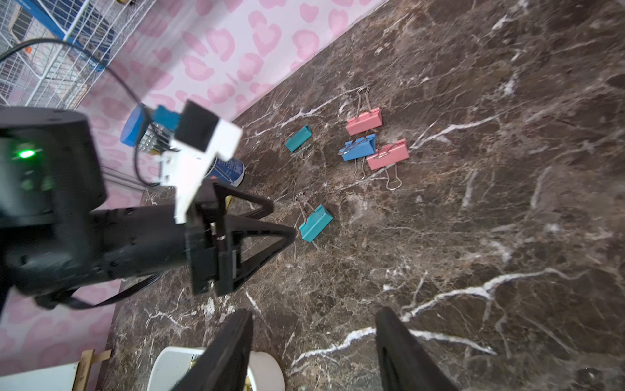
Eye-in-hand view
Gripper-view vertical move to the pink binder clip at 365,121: up
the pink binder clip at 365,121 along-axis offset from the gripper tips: 27.7 cm
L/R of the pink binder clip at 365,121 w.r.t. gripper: right
